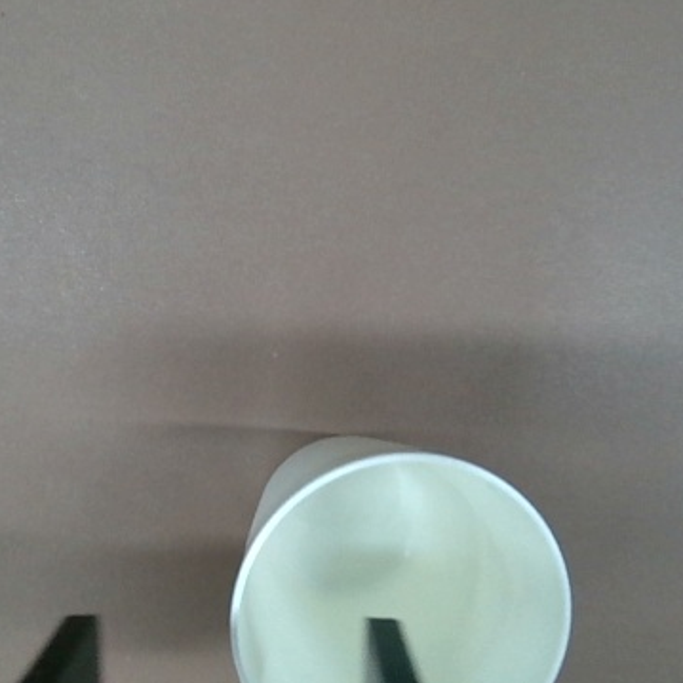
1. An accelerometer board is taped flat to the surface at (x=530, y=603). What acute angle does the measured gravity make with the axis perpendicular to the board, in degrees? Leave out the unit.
86
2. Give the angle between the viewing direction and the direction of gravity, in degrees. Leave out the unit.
10
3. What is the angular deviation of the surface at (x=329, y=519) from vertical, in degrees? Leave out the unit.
89
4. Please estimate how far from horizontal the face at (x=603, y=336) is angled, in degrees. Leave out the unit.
0
